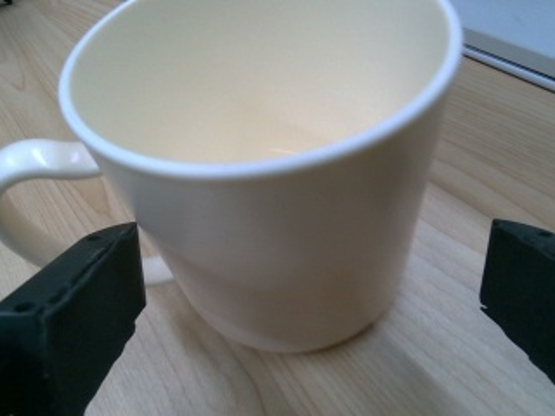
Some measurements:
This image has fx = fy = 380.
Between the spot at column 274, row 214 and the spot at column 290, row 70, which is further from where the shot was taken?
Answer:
the spot at column 290, row 70
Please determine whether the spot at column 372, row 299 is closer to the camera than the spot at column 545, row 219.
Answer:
yes
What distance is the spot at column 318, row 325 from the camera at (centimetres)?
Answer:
11.3 cm
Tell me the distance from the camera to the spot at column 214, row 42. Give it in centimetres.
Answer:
12.4 cm
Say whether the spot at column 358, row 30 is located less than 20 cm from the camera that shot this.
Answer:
yes
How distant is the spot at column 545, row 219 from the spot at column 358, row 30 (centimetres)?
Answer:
10.8 cm
